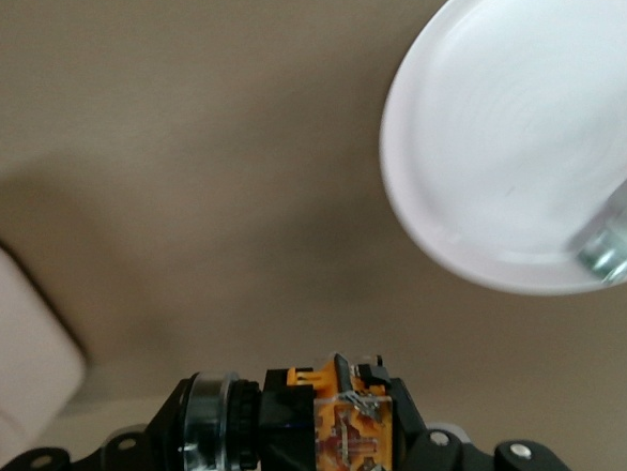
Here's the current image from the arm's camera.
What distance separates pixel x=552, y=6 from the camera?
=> Its depth is about 20.4 cm.
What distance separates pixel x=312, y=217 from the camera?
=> Its depth is about 29.7 cm.
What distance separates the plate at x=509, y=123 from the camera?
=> Its depth is about 23.3 cm.
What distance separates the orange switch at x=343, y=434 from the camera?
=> Its depth is about 12.8 cm.
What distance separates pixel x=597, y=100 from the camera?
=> Its depth is about 21.8 cm.
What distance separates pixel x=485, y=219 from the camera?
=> Its depth is about 26.3 cm.
